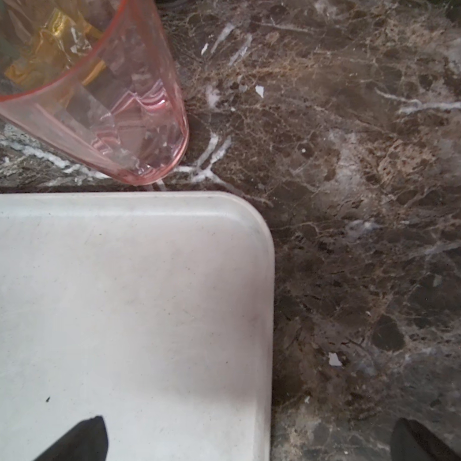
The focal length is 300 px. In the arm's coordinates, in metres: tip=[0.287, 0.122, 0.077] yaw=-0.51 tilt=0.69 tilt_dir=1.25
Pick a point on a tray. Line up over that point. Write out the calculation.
Tray: pixel (42, 311)
Spot straight below the gripper: (264, 400)
Error right in the picture ≈ -0.136 m
Error up in the picture ≈ 0.041 m
Picture right, in the arm's axes = (cos(yaw), sin(yaw)) = (cos(-0.51), sin(-0.51)) = (0.873, -0.488)
Picture up, in the arm's axes = (-sin(yaw), cos(yaw)) = (0.488, 0.873)
Move = error right × picture right + error up × picture up = -0.136 × (0.873, -0.488) + 0.041 × (0.488, 0.873) = (-0.099, 0.102) m
New position = tip + move = (0.287, 0.122) + (-0.099, 0.102) = (0.188, 0.224) m
Length of the move = √((-0.099)² + 0.102²) = 0.142 m
Already lined up (within 0.02 m)? 0.142 ≥ 0.02, so no
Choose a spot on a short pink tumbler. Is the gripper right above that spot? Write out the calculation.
Short pink tumbler: pixel (92, 56)
Spot straight below the gripper: (264, 400)
Error right in the picture ≈ -0.047 m
Error up in the picture ≈ 0.111 m
Picture right, in the arm's axes = (cos(yaw), sin(yaw)) = (cos(-0.51), sin(-0.51)) = (0.873, -0.488)
Picture up, in the arm's axes = (-sin(yaw), cos(yaw)) = (0.488, 0.873)
Move = error right × picture right + error up × picture up = -0.047 × (0.873, -0.488) + 0.111 × (0.488, 0.873) = (0.013, 0.120) m
New position = tip + move = (0.287, 0.122) + (0.013, 0.120) = (0.300, 0.242) m
Length of the move = √(0.013² + 0.120²) = 0.121 m
Lined up (within 0.02 m)? 0.121 ≥ 0.02, so no
